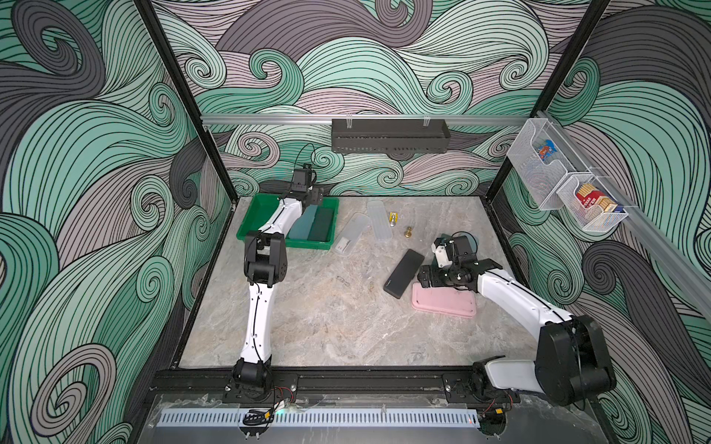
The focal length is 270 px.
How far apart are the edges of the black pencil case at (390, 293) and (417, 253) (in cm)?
19.2
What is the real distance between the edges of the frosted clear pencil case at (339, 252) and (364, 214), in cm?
21.0
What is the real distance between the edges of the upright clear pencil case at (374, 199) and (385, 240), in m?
0.207
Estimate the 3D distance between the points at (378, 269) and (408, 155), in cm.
48.5
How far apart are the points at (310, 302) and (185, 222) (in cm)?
50.9
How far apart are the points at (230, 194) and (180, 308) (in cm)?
53.2
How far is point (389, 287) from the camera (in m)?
0.932
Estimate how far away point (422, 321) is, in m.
0.874
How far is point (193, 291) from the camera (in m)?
0.966
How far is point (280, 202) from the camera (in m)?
0.794
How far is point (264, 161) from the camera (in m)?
1.132
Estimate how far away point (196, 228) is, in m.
0.982
